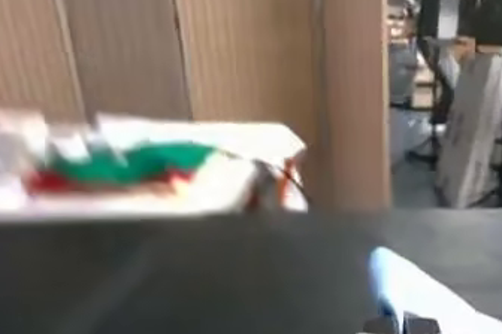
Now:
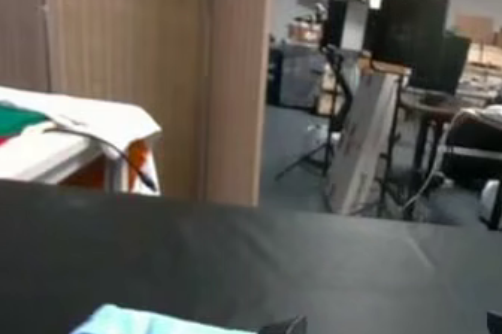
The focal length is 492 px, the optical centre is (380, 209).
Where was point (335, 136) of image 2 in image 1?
[440, 128]
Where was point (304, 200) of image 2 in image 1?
[418, 196]
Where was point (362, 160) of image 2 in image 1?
[475, 148]
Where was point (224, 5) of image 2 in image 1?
[335, 15]
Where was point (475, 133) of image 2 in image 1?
out of view
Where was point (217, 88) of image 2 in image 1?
[336, 97]
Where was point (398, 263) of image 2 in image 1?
out of view
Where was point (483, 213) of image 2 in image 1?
out of view
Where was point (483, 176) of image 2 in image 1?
out of view
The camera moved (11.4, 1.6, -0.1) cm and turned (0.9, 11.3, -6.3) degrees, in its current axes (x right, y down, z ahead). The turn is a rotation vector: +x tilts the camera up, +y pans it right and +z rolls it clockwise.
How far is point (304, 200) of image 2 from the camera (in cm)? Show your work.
Match in image 1: (418, 196)
Lens distortion: small
With the camera's turn undone = (418, 196) rotated by (-0.9, -11.3, 6.3) degrees = (322, 203)
Shift in x = 322 - 304 = 18 px
Pixels from centre = 322 - 380 = -58 px
Depth = (focal length * move right - pixels from centre * move ahead) / shift = (492 * 11.4 - (-58) * (-0.1)) / 18 = (5608.8 - 5.8) / 18 = 5603 / 18 = 311.3 cm
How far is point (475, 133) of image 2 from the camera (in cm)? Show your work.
Match in image 1: out of view, so can't triangulate
Depth by eye ≈ 396.5 cm
